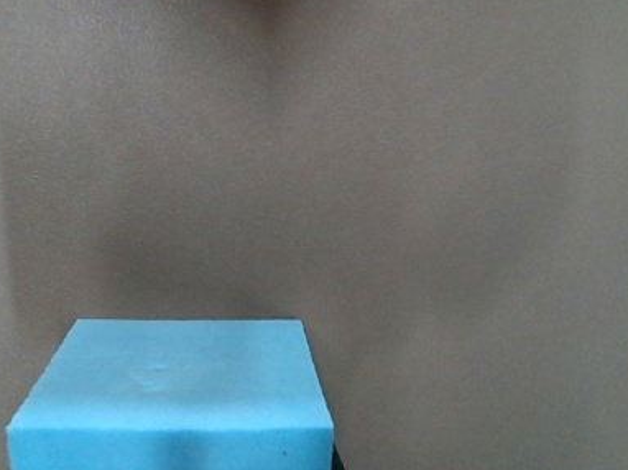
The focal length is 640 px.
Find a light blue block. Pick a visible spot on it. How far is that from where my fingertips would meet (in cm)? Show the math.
Where the fingertips would meet: at (184, 454), depth ≈ 16.4 cm
Light blue block: at (173, 441), depth ≈ 11.4 cm
Ahead = object depth - fingertip depth = 11.4 - 16.4 = -5.0 cm
Right of the fingertips ≈ 0.1 cm
Down from the fingertips ≈ -2.1 cm
Total distance = √(ahead² + right² + down²) = √((-5.0)² + 0.1² + (-2.1)²) = 5.4 cm
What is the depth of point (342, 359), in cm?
17.6
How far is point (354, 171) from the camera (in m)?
0.17
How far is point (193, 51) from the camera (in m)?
0.16
